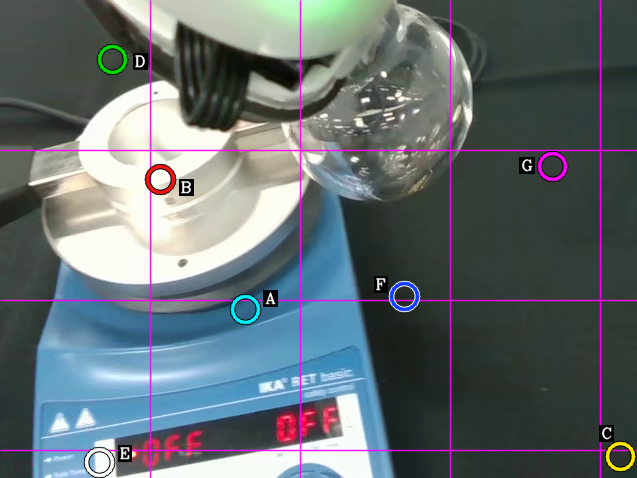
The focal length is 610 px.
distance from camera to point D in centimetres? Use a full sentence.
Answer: In camera coordinates, point D has a depth of 55.5 cm.
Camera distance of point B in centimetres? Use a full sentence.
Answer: Point B is at a depth of 27.7 cm.
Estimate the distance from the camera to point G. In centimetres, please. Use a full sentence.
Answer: From the lens, point G is about 40.7 cm away.
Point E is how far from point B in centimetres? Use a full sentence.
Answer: The distance from point B to point E is 12.6 cm.
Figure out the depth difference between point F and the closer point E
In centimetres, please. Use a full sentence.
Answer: The distance from the camera to point F minus the distance to point E comes out to 9.7 cm.
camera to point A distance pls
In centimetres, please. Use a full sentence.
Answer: Judging by eye, point A is 29.5 cm from the camera.
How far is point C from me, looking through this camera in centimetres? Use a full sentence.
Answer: The depth of point C is 28.9 cm.
